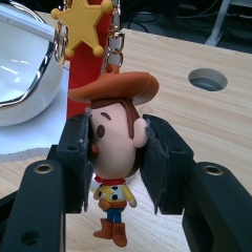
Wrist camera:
Operator: How much depth separates the small cowboy figure keychain near (115, 142) from the spot at (3, 83)?
A. 8.0cm
B. 17.5cm
Robot: B.
Operator: Estimate depth: the yellow star charm near (80, 24).
A. 4.2cm
B. 16.1cm
C. 8.2cm
Robot: C.
Operator: Length of the straight line joining the yellow star charm near (80, 24) and the small cowboy figure keychain near (115, 142)?
A. 4.7cm
B. 7.6cm
Robot: A.
Operator: So how far away from us is the red strap near (84, 74) in this picture?
A. 6.1cm
B. 9.9cm
Robot: B.
Operator: How far back from the lens is the spot at (102, 240)?
A. 6.3cm
B. 19.0cm
C. 10.9cm
Robot: B.
